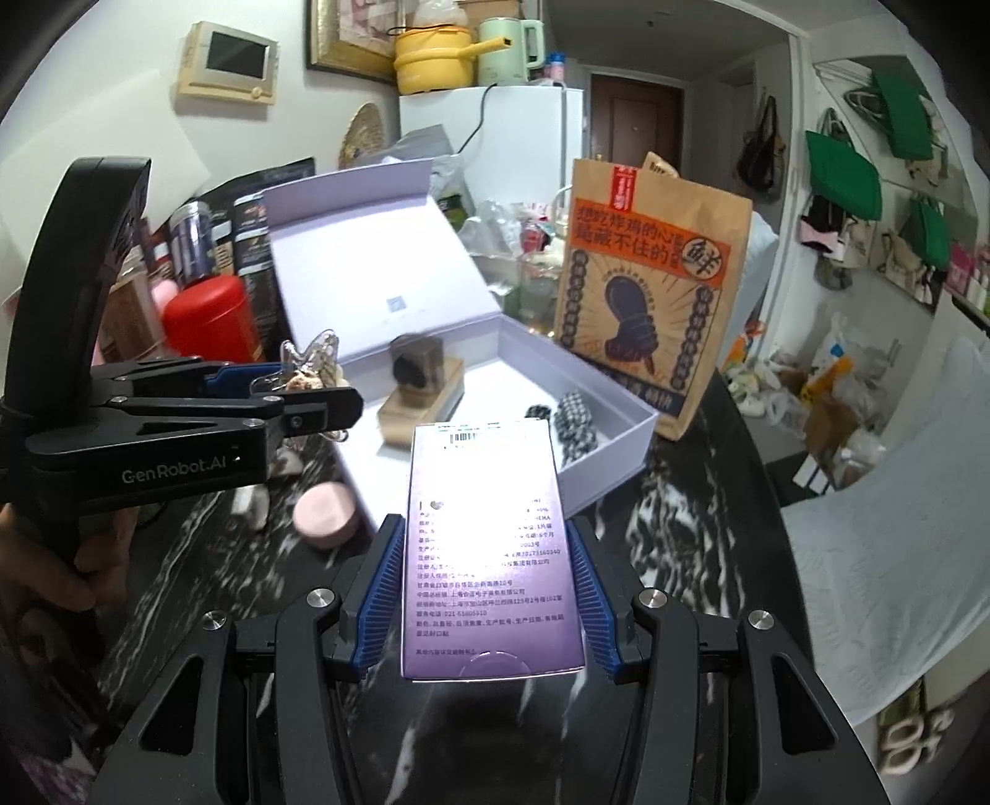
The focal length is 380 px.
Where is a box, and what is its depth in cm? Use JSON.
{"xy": [372, 264], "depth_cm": 38.8}
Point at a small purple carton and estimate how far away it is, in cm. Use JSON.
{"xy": [489, 605], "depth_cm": 9.5}
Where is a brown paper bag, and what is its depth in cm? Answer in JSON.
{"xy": [654, 258], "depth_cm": 26.6}
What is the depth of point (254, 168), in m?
0.491
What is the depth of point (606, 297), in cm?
31.3
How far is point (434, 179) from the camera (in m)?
0.517
